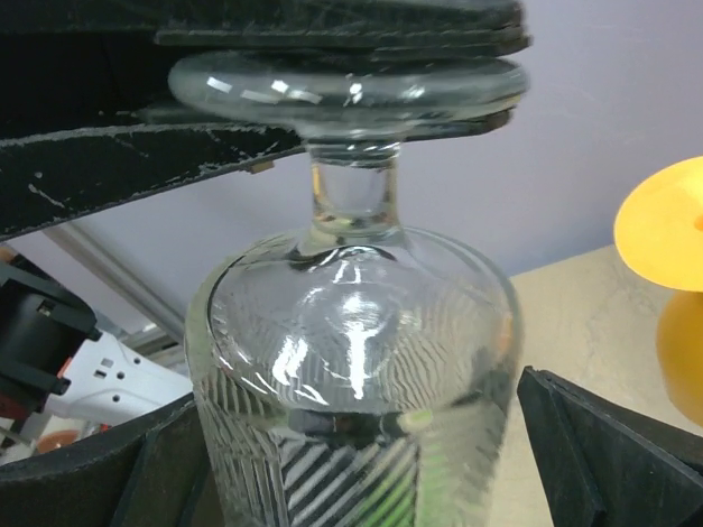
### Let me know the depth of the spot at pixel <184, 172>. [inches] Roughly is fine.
4 in.

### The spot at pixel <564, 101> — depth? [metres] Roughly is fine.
0.52 m.

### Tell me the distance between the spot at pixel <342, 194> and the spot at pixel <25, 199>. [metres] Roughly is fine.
0.07 m.

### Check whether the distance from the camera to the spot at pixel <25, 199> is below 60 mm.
No.

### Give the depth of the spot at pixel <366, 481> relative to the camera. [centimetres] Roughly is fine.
8 cm.

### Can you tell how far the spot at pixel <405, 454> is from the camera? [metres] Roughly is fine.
0.08 m.

